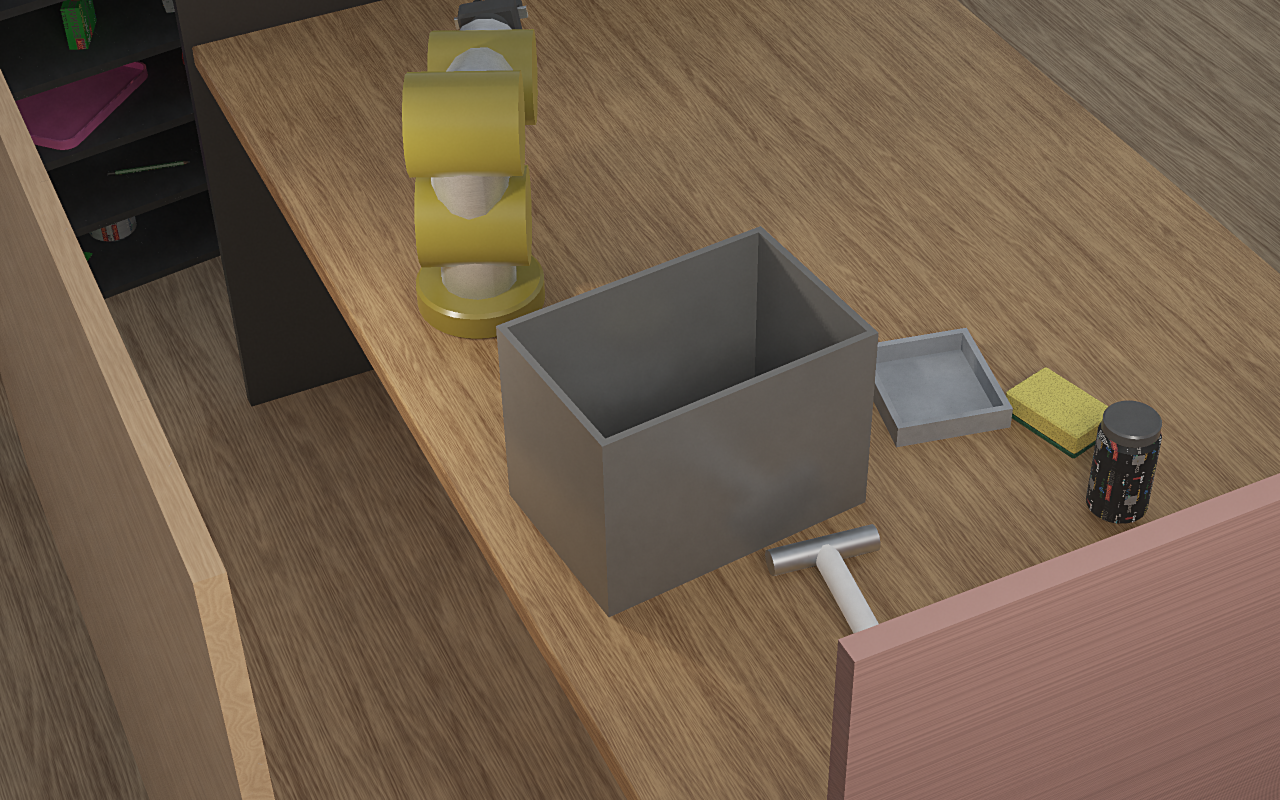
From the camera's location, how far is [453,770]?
262.5 centimetres

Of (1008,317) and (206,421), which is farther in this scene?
(206,421)

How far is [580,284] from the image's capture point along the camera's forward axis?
7.696 ft

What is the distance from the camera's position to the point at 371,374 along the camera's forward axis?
3221 millimetres

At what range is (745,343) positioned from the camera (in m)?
2.132

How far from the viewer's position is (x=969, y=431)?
7.018 feet

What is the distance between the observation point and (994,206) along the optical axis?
244.7 centimetres

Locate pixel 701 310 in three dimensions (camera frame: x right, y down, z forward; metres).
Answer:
(0.062, -0.090, 2.068)

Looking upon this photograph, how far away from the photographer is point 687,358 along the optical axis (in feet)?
6.882

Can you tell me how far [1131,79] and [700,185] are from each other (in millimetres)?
1621

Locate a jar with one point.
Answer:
[1124,462]

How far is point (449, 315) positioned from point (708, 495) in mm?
465

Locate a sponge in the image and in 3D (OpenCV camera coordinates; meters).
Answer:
(1057,411), at (0.432, 0.012, 2.121)

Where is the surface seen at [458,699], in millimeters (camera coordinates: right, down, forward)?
(-240, 396, 2714)

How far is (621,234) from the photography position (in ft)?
7.930

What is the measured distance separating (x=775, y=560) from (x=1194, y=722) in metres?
0.604

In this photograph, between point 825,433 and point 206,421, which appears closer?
point 825,433

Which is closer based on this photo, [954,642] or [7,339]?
[954,642]

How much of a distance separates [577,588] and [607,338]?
0.811 feet
